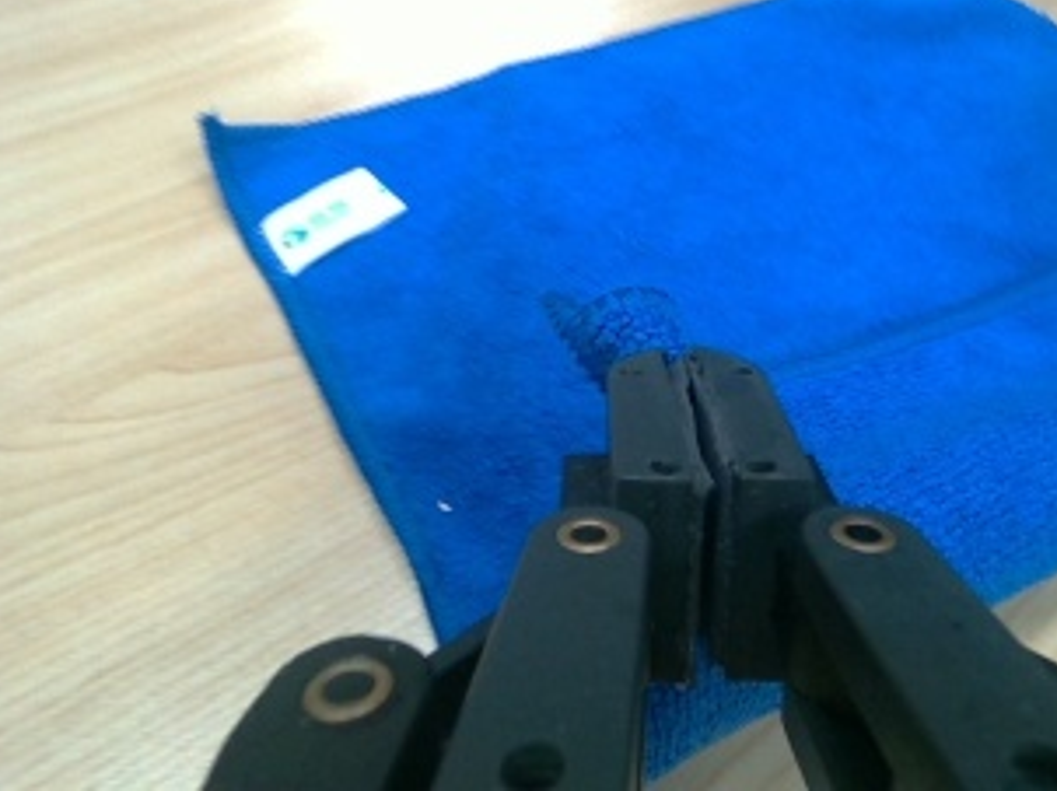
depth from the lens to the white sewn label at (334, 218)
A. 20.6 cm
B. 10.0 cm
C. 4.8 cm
A.
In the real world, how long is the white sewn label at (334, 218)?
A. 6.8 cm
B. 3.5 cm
B.
